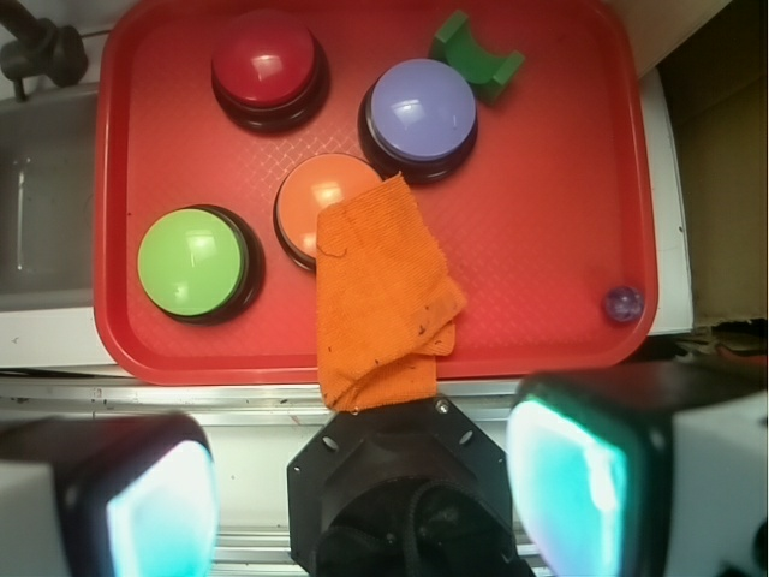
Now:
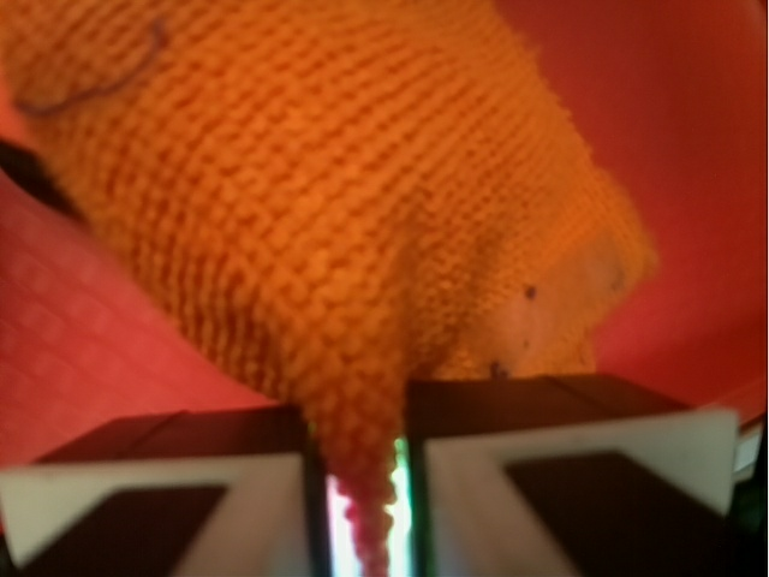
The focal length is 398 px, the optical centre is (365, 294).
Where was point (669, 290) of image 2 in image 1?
[494, 322]
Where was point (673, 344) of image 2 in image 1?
[493, 343]
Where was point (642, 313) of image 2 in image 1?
[481, 329]
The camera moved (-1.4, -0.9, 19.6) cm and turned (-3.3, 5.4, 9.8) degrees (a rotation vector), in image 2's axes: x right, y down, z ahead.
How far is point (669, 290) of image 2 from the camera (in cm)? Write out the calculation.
Same point in image 1: (494, 322)
Lens distortion: too large to triangulate
Depth by eye ~ 10.2 cm
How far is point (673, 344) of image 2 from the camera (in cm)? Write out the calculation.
Same point in image 1: (493, 343)
Lens distortion: too large to triangulate
Depth by eye ~ 10.2 cm
